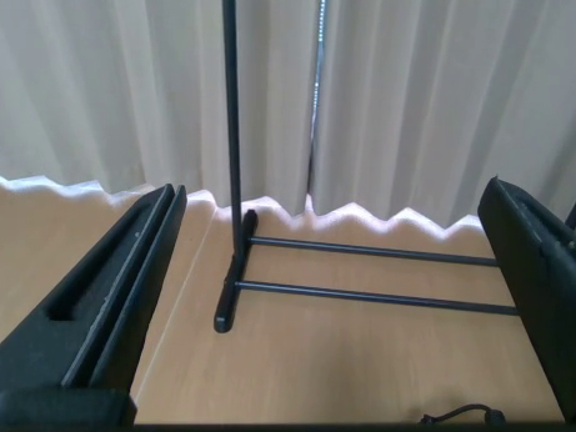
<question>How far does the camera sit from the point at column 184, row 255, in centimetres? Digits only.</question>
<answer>111.2</answer>
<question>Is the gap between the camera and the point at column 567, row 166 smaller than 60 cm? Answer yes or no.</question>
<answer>no</answer>
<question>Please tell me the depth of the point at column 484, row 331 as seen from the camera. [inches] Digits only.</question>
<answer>36.6</answer>
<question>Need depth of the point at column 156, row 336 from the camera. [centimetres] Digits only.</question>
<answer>91.4</answer>
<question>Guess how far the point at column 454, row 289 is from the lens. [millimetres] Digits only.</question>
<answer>1037</answer>
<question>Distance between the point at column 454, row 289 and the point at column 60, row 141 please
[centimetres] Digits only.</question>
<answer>118.0</answer>
